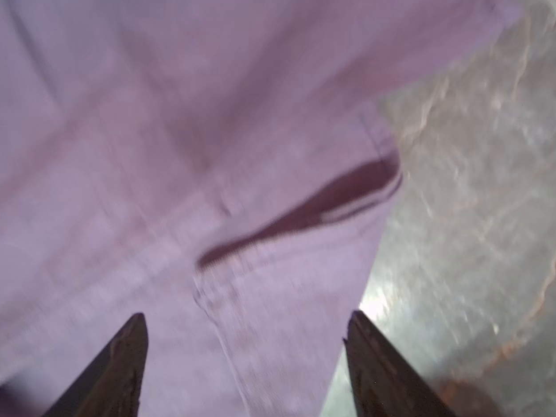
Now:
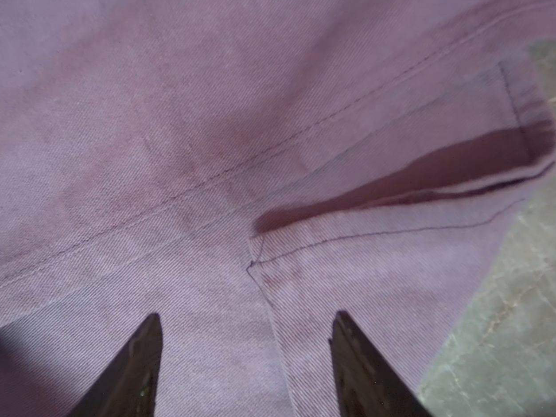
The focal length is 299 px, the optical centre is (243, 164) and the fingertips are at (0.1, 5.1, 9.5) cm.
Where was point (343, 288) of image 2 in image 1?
[271, 301]
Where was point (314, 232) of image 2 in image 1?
[242, 261]
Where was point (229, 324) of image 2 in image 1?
[189, 344]
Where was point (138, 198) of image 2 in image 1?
[105, 256]
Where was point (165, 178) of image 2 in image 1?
[125, 238]
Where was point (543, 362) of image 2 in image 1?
[429, 332]
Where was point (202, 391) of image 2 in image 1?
[175, 402]
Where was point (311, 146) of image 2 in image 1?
[231, 195]
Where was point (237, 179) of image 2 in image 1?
[179, 229]
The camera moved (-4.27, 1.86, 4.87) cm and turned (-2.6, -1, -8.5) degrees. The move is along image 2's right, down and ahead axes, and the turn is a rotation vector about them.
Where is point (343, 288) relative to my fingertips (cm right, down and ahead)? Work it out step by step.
In image 1: (271, 301)
Lens distortion: small
With the camera's turn undone = (271, 301) rotated by (2.6, 1, 8.5) degrees = (256, 288)
Shift in x = 256 - 343 = -87 px
Pixels from centre = 256 - 243 = 13 px
Depth = (focal length · move right - pixels from centre · move ahead) / shift = (299 · (-4.27) - 13 · 4.87) / (-87) = (-1276.73 - 63.31) / (-87) = -1340.04 / (-87) = 15.4 cm
Right of the camera ≈ 5.2 cm
Down from the camera ≈ 6.0 cm
Offset = (right, down, depth) - fingertips = (5.2, 6.0, 15.4) - (0.1, 5.1, 9.5) = (5.1, 0.9, 5.9) cm
Between the fingers? no
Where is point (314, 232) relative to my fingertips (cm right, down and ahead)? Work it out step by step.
In image 1: (242, 261)
Lens distortion: small
With the camera's turn undone = (242, 261) rotated by (2.6, 1, 8.5) degrees = (234, 245)
Shift in x = 234 - 314 = -80 px
Pixels from centre = 234 - 243 = -9 px
Depth = (focal length · move right - pixels from centre · move ahead) / shift = (299 · (-4.27) - (-9) · 4.87) / (-80) = (-1276.73 - (-43.83)) / (-80) = -1232.9 / (-80) = 15.4 cm
Right of the camera ≈ 3.7 cm
Down from the camera ≈ 3.3 cm
Offset = (right, down, depth) - fingertips = (3.7, 3.3, 15.4) - (0.1, 5.1, 9.5) = (3.6, -1.8, 5.9) cm
Between the fingers? no
